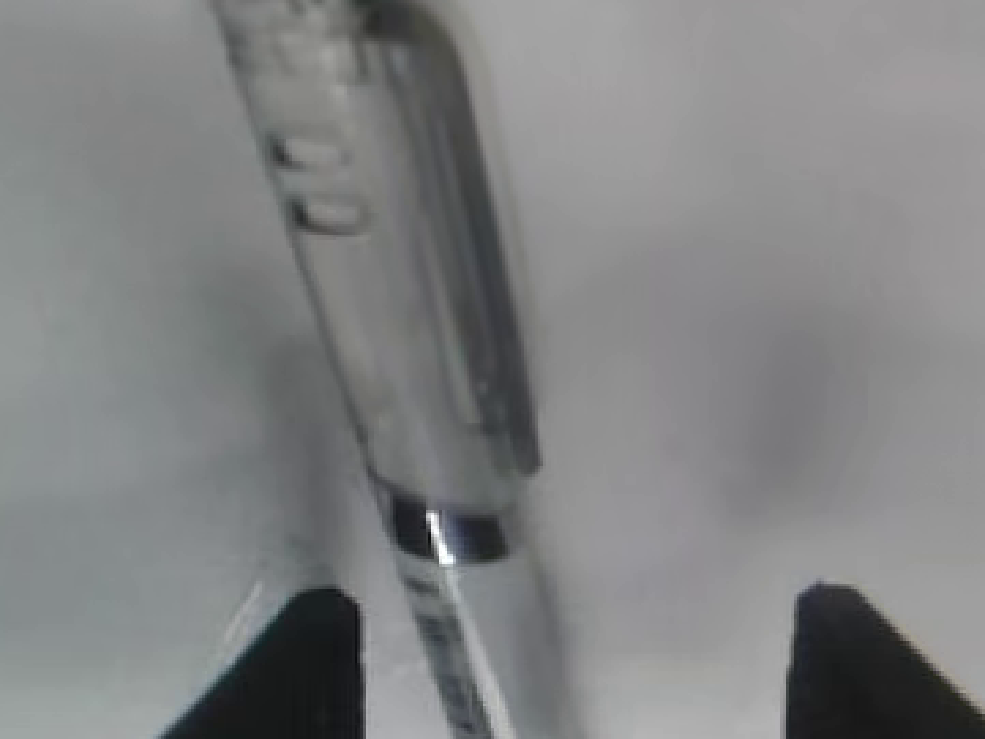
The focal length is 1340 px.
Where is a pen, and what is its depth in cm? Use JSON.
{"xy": [397, 410], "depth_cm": 10.5}
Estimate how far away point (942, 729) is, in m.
0.092
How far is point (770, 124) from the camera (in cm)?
10.7
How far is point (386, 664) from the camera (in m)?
0.130
